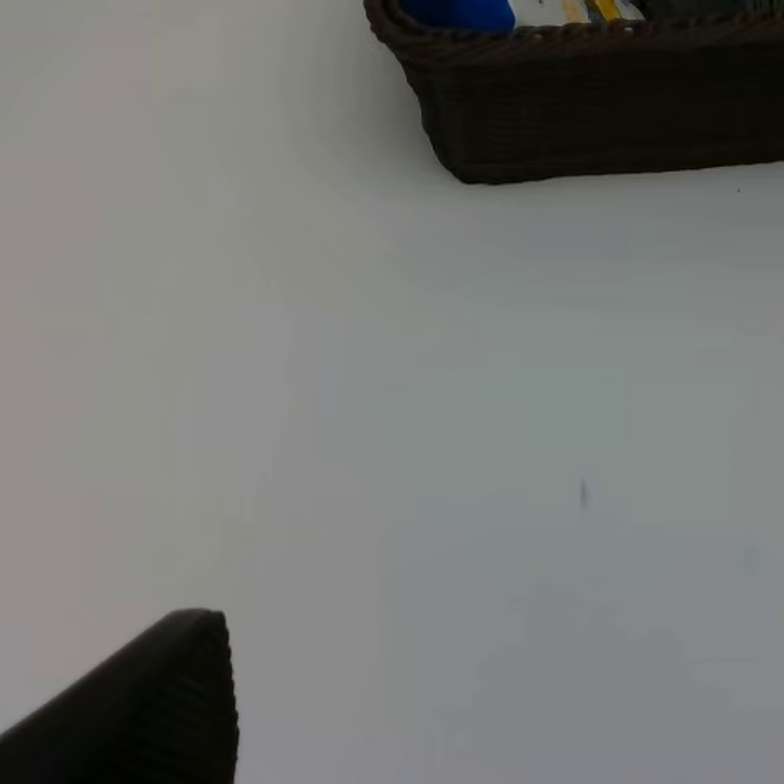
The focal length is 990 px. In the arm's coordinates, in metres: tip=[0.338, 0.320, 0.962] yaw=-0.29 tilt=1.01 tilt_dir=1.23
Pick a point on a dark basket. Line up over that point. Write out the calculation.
Dark basket: at (654, 106)
Spot straight below the gripper: below the image
Error right in the image ≈ 0.075 m
Error up in the image ≈ 0.345 m
Image right, in the arm's axes = (cos(yaw), sin(yaw)) = (cos(-0.29), sin(-0.29)) = (0.958, -0.286)
Image up, in the arm's axes = (-sin(yaw), cos(yaw)) = (0.286, 0.958)
Move = error right × image right + error up × image up = 0.075 × (0.958, -0.286) + 0.345 × (0.286, 0.958) = (0.171, 0.309) m
Goal = tip + move = (0.338, 0.320) + (0.171, 0.309) = (0.509, 0.629) m
Distance to move = √(0.171² + 0.309²) = 0.353 m
Lined up before moving (within 0.02 m)? 0.353 ≥ 0.02, so no
